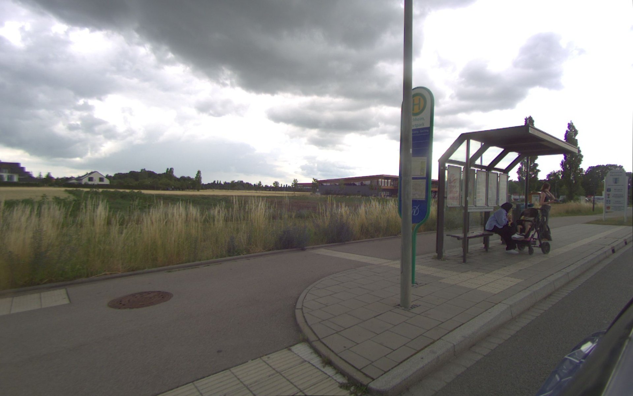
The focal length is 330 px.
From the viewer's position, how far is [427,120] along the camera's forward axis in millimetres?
4893

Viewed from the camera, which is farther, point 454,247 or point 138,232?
point 454,247

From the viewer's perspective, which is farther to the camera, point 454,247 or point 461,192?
point 454,247

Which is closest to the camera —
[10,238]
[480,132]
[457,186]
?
[10,238]

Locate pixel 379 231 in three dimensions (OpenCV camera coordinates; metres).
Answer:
(2.23, 1.18, 10.78)

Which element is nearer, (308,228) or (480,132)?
(480,132)

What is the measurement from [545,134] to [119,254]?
28.3 ft

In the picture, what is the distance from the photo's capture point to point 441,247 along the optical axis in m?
8.53

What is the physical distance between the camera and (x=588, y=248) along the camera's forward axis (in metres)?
8.21

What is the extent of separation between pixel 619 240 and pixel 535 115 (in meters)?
69.2

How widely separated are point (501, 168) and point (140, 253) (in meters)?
9.44

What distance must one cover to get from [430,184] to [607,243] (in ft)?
26.7

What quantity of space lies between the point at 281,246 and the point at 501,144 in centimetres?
591

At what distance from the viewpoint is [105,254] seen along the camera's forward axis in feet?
20.5

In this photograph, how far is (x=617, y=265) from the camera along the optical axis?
7.09 m

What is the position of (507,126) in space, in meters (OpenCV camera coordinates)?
(3.64, -1.21, 6.11)

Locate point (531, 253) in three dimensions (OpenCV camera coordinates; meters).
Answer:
(5.06, 1.32, 7.57)

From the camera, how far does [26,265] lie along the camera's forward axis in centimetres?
529

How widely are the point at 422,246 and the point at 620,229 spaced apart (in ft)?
35.5

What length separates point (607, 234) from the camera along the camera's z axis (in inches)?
460

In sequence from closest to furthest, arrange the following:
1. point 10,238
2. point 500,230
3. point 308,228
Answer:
point 10,238 < point 500,230 < point 308,228

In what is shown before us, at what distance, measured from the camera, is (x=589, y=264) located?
6.76 metres

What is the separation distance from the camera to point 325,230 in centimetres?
950
